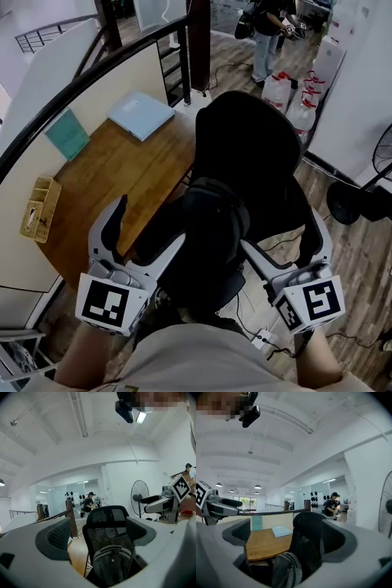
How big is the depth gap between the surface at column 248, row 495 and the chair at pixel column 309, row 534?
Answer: 4.74 metres
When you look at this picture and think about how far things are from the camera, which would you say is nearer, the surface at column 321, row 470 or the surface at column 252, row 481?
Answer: the surface at column 321, row 470
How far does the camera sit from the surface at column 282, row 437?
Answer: 1.82 metres
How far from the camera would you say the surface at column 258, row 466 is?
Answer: 3.34 metres
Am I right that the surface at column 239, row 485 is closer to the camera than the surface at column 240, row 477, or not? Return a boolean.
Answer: false
